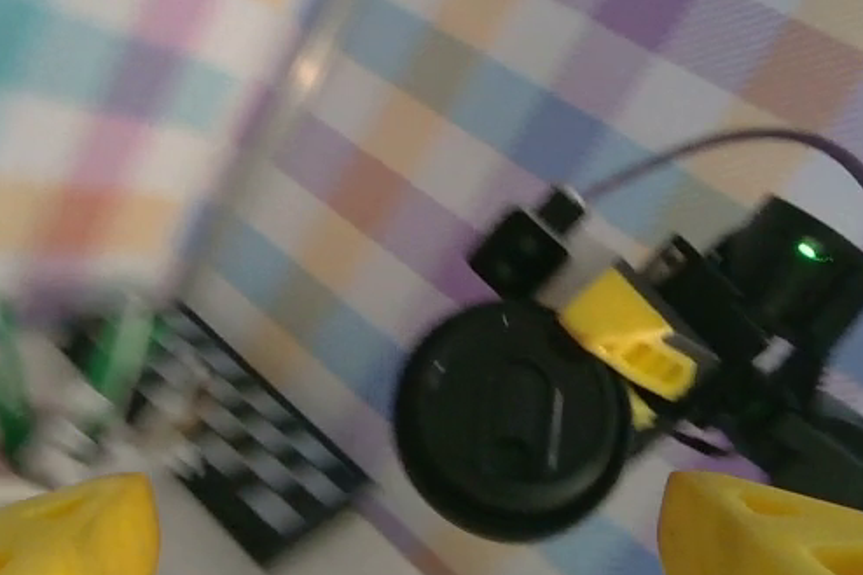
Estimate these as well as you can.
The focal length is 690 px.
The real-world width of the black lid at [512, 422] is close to seventy-nine millimetres.
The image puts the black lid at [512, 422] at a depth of two hundred thirty-four millimetres.
